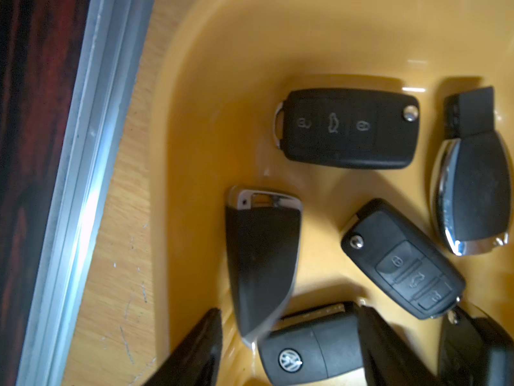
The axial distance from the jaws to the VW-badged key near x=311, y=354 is 0.8 cm.
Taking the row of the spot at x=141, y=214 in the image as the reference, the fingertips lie below it.
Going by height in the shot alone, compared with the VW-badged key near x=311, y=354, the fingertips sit higher.
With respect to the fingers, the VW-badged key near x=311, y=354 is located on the right.
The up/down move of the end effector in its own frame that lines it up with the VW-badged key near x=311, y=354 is 4.1 cm down.
